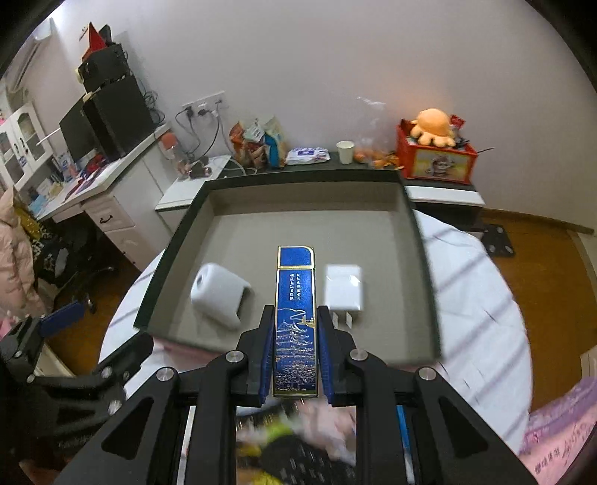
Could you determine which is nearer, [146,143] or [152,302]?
[152,302]

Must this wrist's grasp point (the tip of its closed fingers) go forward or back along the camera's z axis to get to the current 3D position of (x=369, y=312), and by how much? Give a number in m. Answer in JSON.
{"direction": "forward", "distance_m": 0.088}

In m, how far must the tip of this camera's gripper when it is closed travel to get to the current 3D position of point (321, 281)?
0.123

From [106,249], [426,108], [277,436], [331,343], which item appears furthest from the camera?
[106,249]

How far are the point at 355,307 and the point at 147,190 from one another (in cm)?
108.7

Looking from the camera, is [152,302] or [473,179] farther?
[473,179]

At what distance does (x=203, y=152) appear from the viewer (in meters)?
1.101

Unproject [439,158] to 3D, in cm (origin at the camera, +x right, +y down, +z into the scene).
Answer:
(57.2, -38.3, 71.7)

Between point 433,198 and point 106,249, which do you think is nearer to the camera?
point 433,198

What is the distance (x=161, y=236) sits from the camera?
1.024 meters

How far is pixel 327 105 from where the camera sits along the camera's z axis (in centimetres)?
84.1

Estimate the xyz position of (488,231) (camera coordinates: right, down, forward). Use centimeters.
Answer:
(120.1, -15.0, 104.0)

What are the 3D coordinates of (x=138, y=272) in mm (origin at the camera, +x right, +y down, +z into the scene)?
(-1088, 114, 1348)

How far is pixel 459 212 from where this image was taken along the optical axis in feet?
2.491

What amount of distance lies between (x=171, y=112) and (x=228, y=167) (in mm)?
474

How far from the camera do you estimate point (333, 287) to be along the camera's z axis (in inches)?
8.58

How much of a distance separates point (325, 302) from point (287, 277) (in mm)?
99

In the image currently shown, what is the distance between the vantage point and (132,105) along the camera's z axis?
0.712m

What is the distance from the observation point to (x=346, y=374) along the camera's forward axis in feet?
0.234

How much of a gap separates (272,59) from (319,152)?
19.19 inches

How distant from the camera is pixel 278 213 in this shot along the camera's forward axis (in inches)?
12.81

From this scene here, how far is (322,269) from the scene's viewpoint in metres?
0.258

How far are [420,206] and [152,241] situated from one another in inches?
46.98

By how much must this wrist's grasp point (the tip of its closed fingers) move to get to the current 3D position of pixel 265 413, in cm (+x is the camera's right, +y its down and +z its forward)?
(-2.7, 10.4, 4.0)

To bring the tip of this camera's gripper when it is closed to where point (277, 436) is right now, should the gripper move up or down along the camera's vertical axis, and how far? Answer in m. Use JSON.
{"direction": "down", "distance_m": 0.106}

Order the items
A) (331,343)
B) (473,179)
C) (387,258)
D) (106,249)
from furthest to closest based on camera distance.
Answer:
(106,249), (473,179), (387,258), (331,343)

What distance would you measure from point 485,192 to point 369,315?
4.568 ft
